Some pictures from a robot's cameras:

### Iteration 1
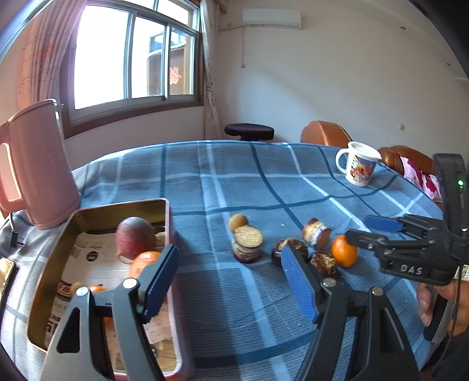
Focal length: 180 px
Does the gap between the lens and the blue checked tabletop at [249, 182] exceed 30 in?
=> No
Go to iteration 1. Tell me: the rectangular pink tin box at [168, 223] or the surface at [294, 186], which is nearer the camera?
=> The rectangular pink tin box at [168, 223].
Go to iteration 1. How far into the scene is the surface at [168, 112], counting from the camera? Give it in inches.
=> The camera is 60.9 in from the surface at [168, 112].

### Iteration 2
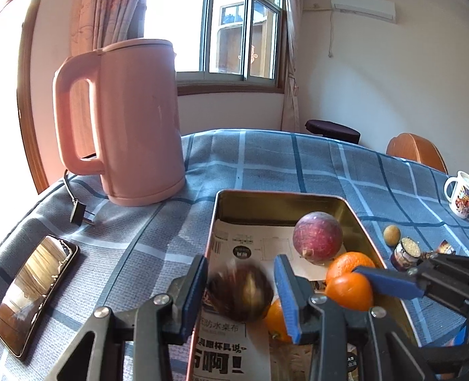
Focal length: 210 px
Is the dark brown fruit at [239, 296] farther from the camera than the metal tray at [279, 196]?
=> No
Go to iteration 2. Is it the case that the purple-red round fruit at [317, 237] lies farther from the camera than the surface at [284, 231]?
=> No

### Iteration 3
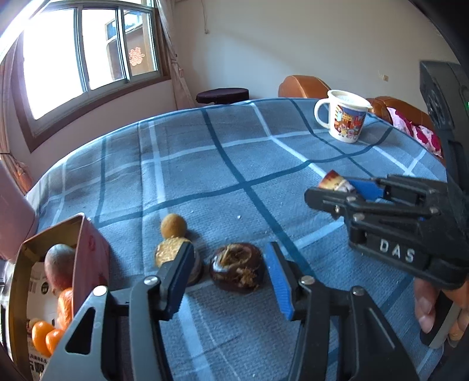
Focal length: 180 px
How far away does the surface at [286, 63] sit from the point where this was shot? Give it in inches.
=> It's roughly 65.7 in from the lens.
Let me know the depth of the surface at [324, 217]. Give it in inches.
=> The surface at [324, 217] sits about 6.9 in away.
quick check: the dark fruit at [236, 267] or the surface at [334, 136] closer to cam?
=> The dark fruit at [236, 267] is in front.
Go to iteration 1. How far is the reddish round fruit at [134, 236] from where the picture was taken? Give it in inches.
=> Depth: 6.4 in.
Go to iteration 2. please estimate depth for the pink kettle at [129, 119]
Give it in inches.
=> About 9.0 in.
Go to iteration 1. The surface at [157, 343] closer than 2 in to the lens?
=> No
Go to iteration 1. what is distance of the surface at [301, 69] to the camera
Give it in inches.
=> That's 68.9 in.
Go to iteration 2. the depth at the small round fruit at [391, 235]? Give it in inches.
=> That's 8.1 in.
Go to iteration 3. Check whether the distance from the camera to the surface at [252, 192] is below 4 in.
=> No
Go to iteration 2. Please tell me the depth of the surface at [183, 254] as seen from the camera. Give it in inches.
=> Estimated at 7.8 in.
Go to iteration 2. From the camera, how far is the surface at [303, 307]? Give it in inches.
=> It's 2.7 in away.
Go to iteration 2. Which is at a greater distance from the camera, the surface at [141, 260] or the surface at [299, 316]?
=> Looks like the surface at [141, 260].
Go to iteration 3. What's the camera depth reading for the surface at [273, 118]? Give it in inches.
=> Its depth is about 13.0 in.
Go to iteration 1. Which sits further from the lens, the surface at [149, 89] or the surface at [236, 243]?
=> Looks like the surface at [149, 89].
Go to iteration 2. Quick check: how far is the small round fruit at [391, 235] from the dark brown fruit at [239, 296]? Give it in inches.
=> I get 9.2 in.
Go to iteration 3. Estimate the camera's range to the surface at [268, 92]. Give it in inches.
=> Its depth is about 79.0 in.
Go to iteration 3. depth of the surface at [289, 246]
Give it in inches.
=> It's 6.1 in away.
